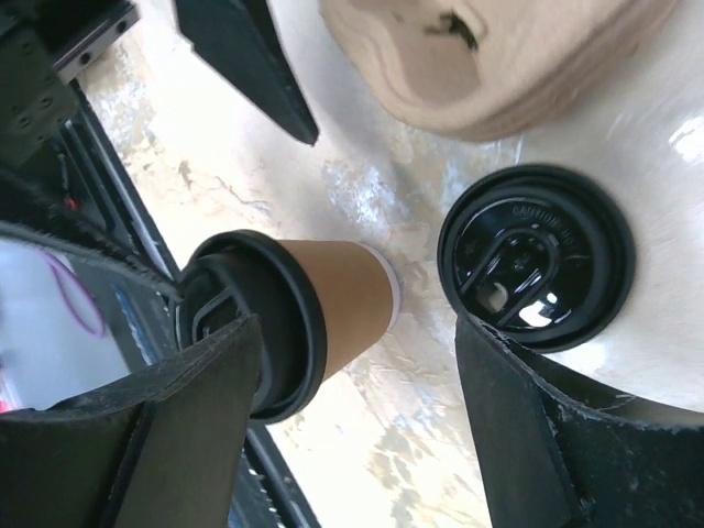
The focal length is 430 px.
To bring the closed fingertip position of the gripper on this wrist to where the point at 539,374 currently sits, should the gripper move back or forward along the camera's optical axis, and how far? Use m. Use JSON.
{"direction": "back", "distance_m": 0.059}

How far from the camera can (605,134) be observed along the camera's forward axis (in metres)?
0.181

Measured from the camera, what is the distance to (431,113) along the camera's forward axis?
0.458 ft

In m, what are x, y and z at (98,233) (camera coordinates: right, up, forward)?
(-0.085, 0.012, 0.138)

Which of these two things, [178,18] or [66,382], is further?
[66,382]

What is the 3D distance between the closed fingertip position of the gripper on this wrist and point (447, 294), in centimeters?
8.1

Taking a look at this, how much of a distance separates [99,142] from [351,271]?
1.203ft

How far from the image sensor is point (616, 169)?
0.180 m

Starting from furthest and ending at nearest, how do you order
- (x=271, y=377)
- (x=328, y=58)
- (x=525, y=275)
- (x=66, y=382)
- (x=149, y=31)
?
(x=66, y=382) → (x=149, y=31) → (x=328, y=58) → (x=525, y=275) → (x=271, y=377)

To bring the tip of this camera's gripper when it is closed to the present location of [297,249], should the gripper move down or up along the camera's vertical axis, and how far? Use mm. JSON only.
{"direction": "up", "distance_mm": 28}

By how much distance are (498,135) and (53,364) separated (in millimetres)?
663

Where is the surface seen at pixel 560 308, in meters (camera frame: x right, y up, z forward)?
(0.085, -0.016, 0.184)

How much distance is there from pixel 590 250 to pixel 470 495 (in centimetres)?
15.8

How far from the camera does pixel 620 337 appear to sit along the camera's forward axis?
7.44 inches

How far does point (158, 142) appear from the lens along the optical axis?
0.373 metres

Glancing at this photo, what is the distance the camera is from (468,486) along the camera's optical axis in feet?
0.809

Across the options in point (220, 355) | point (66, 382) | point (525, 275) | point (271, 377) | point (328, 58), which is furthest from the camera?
point (66, 382)

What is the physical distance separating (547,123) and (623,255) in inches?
2.62

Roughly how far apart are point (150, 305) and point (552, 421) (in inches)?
16.39

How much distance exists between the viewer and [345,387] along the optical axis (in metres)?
0.290

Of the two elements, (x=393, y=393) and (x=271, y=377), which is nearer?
(x=271, y=377)

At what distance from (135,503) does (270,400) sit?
4.22 inches

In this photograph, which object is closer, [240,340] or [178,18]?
[240,340]

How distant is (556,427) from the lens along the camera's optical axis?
2.85 inches

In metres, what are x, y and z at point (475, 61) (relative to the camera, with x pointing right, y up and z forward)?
(0.045, 0.082, 0.169)

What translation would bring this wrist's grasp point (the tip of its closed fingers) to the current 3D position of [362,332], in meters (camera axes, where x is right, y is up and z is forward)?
(0.002, -0.012, 0.062)

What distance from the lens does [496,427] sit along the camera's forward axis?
0.104 metres
